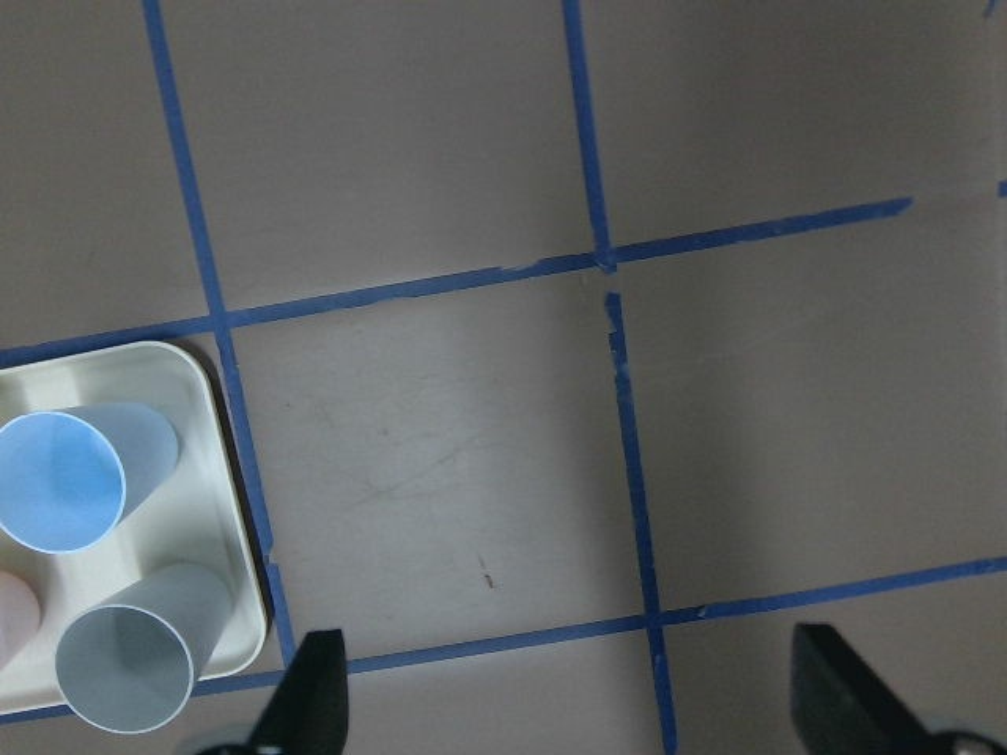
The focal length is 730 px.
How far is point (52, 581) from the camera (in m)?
0.477
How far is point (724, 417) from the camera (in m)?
0.460
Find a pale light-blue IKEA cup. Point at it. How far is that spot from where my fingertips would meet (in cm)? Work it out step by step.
Where the fingertips would meet: pixel (564, 642), depth ≈ 16.0 cm
Pale light-blue IKEA cup: pixel (82, 464), depth ≈ 45.0 cm
Ahead = object depth - fingertip depth = 45.0 - 16.0 = 29.0 cm
Right of the fingertips ≈ -27.5 cm
Down from the fingertips ≈ -0.5 cm
Distance = sqrt(ahead^2 + right^2 + down^2) = sqrt(29.0^2 + (-27.5)^2 + (-0.5)^2) = 40.0 cm
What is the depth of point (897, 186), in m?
0.436
